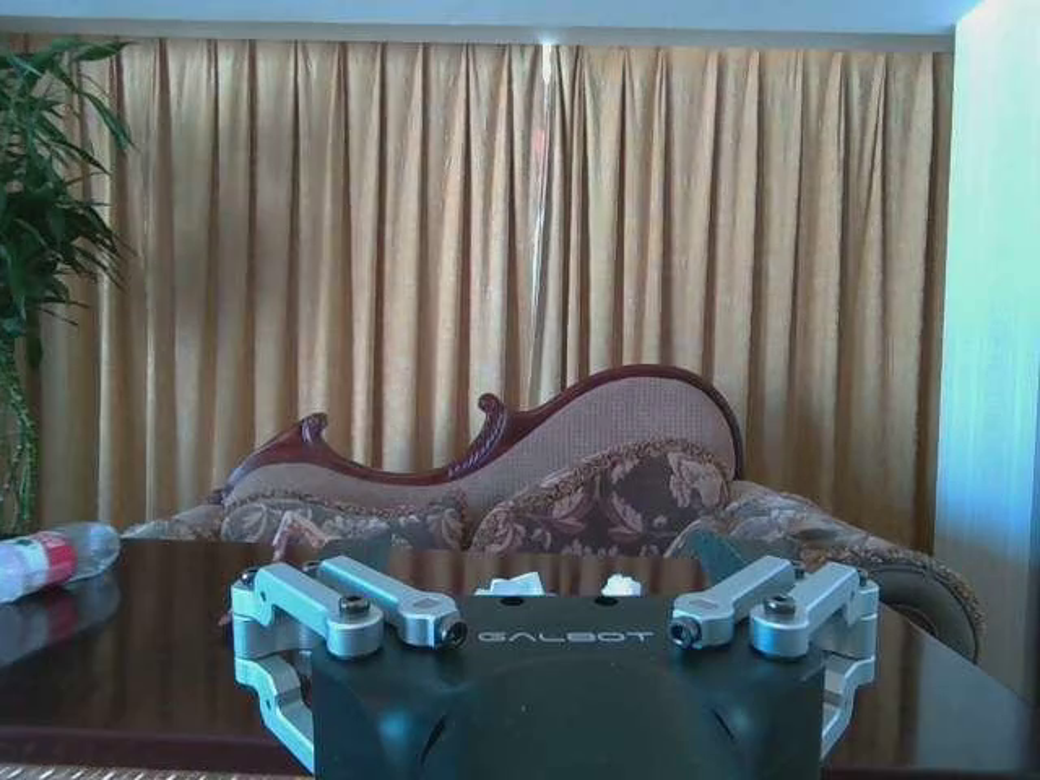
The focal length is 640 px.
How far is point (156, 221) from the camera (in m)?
2.552
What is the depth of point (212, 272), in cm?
256.6
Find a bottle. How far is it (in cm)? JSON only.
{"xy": [77, 551], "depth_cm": 69.6}
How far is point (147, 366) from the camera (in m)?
2.570
